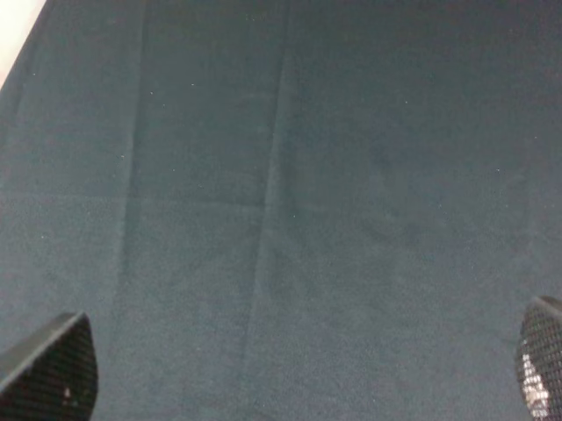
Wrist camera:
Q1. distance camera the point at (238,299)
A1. 37.1 cm

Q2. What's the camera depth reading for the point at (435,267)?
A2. 39.2 cm

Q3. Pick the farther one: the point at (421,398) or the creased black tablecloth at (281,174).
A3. the creased black tablecloth at (281,174)

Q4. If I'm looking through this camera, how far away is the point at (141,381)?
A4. 34.0 cm

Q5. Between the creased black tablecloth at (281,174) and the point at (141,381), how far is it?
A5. 18.3 cm

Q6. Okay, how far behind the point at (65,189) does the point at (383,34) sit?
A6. 10.7 cm

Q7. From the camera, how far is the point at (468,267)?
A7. 39.3 cm

